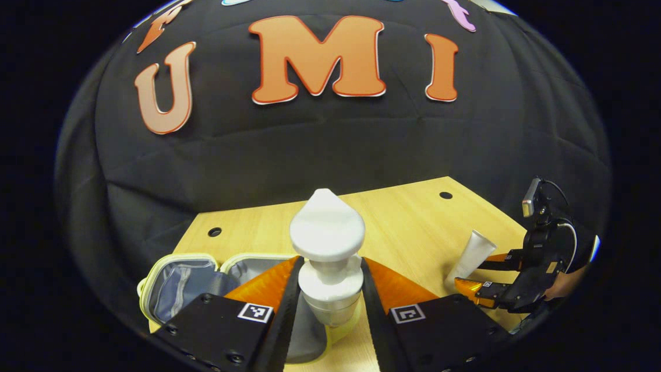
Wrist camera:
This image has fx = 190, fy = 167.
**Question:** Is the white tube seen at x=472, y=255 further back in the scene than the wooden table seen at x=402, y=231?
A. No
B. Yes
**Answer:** A. No

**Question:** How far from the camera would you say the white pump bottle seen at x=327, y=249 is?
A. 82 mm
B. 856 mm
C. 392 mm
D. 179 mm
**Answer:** A. 82 mm

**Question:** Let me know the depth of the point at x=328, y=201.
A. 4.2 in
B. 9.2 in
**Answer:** A. 4.2 in

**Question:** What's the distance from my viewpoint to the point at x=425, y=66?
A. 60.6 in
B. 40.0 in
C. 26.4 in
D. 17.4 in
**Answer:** D. 17.4 in

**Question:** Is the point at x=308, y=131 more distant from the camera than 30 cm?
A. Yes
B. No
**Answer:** A. Yes

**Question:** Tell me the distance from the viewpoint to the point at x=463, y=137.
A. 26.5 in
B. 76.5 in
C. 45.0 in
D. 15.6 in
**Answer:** A. 26.5 in

